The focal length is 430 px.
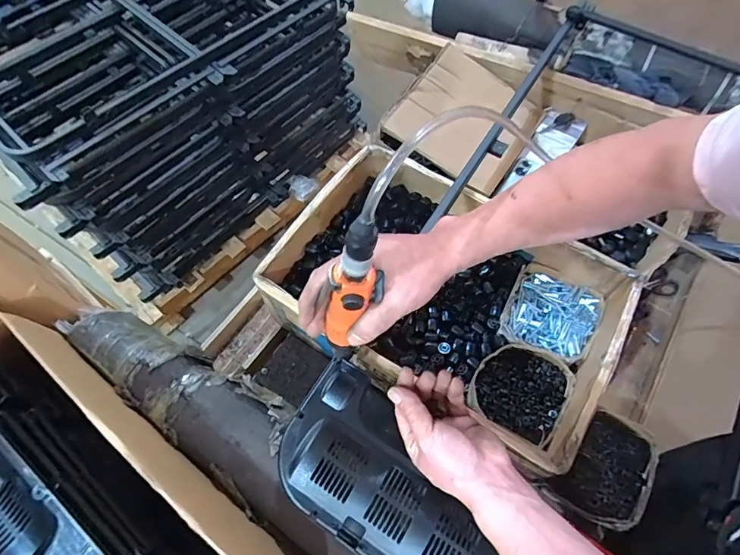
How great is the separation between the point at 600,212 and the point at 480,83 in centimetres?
62.2

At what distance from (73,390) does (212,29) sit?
6.049ft

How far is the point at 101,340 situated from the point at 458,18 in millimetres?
1039

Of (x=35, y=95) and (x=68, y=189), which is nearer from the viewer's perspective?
(x=68, y=189)

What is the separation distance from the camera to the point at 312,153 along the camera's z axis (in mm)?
1790

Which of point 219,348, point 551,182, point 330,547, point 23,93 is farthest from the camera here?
point 23,93

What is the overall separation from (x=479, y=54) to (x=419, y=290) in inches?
29.50

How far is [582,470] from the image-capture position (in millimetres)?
677

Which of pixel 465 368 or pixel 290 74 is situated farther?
pixel 290 74

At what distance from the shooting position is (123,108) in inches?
42.99

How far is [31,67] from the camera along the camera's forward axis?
1.34 meters

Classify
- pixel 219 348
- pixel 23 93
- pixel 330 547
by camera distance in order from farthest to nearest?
1. pixel 23 93
2. pixel 219 348
3. pixel 330 547

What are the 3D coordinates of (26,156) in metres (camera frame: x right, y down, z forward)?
(-0.823, -0.289, 1.030)

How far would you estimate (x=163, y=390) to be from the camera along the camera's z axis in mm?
580

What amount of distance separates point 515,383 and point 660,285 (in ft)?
1.45

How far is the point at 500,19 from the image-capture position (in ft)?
3.32

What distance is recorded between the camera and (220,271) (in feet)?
5.19

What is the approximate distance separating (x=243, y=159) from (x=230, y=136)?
0.361ft

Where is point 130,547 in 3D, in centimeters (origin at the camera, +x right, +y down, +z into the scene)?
(-23.2, 26.3, 41.8)

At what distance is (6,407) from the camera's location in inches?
18.18

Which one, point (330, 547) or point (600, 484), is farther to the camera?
point (600, 484)

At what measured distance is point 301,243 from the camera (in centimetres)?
72.1

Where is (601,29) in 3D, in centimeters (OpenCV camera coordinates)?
(46.8, -50.2, 87.0)
